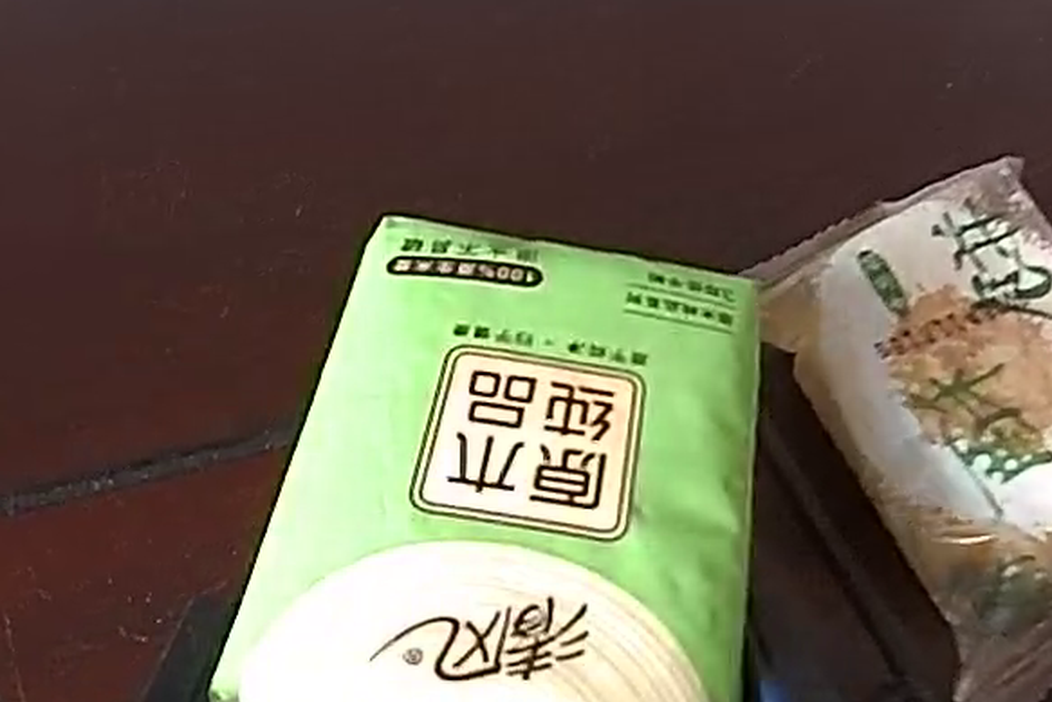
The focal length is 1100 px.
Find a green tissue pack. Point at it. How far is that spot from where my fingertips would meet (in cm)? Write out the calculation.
Where the fingertips would meet: pixel (477, 624), depth ≈ 13.1 cm
Green tissue pack: pixel (493, 603), depth ≈ 10.2 cm
Forward = object depth - fingertip depth = 10.2 - 13.1 = -2.9 cm
Right of the fingertips ≈ 0.2 cm
Down from the fingertips ≈ -1.0 cm
Total distance = √(forward² + right² + down²) = √((-2.9)² + 0.2² + (-1.0)²) = 3.1 cm
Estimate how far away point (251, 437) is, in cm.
16.8
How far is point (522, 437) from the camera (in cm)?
11.4
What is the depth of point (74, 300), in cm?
18.3
